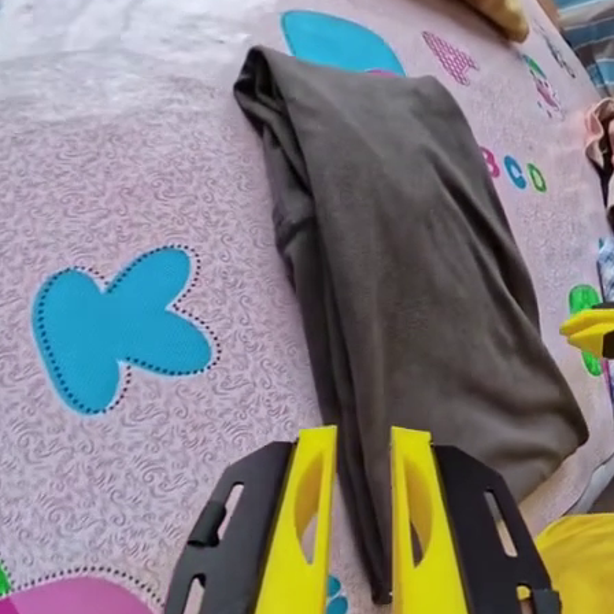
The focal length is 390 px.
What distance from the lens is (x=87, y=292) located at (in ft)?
0.632

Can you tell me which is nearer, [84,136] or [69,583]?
[69,583]

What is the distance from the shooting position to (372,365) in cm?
22.1

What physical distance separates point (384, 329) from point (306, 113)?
149 millimetres

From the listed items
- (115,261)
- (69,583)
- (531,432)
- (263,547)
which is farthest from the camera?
(531,432)

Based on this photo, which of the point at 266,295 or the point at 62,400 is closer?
the point at 62,400

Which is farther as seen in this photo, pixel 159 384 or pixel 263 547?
pixel 159 384

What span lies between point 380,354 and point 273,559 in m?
0.170

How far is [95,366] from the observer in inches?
7.23

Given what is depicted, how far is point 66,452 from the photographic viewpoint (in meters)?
0.163

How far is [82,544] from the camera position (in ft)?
0.488

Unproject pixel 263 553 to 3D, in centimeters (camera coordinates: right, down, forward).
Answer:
(-1.0, 5.1, 7.0)

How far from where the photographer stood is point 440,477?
0.090m

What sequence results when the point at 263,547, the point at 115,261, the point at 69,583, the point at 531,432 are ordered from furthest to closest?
1. the point at 531,432
2. the point at 115,261
3. the point at 69,583
4. the point at 263,547

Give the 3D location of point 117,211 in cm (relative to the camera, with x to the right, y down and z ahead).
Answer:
(-10.6, -6.0, 21.2)

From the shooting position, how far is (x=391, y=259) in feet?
0.801

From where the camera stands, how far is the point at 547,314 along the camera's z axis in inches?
15.85

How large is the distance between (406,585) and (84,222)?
8.95 inches

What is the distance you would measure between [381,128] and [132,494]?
275mm

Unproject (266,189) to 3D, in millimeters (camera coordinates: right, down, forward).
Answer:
(-27, -79, 260)

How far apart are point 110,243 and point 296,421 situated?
149 millimetres

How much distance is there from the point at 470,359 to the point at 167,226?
0.730 ft

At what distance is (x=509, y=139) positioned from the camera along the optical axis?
463mm
